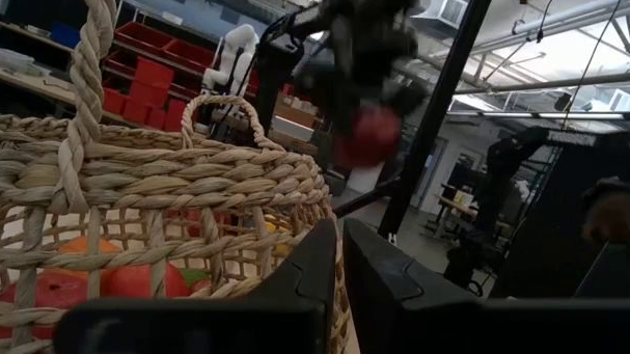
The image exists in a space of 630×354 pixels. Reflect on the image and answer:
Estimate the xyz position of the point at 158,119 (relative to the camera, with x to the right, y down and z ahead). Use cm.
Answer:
(-104.4, -38.0, 222.6)

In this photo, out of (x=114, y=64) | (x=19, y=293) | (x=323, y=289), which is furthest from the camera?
(x=114, y=64)

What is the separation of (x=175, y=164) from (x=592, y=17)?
168.32 inches

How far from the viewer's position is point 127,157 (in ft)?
0.519

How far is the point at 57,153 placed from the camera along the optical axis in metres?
0.149

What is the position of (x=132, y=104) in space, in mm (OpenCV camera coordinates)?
(-1195, -475, 2180)

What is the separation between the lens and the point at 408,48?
0.425 metres

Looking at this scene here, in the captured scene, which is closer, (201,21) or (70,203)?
(70,203)

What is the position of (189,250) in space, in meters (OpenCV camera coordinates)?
(-0.058, 0.034, 0.155)

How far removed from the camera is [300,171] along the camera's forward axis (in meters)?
0.212

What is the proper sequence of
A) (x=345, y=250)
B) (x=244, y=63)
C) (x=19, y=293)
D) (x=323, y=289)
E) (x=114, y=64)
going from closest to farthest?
(x=323, y=289), (x=345, y=250), (x=19, y=293), (x=244, y=63), (x=114, y=64)

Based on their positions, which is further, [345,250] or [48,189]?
[48,189]

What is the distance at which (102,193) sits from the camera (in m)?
0.148

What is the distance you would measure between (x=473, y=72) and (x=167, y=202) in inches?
213.91

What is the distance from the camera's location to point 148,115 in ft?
7.214

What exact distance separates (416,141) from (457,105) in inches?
182.31

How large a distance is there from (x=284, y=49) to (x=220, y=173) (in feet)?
1.976

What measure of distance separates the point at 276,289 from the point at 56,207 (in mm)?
129

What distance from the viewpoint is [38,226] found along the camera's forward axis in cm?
13.9

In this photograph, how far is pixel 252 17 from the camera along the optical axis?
4.918 m

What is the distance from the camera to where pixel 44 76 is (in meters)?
2.548

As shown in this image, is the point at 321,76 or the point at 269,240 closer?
the point at 269,240

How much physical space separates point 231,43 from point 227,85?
327 millimetres
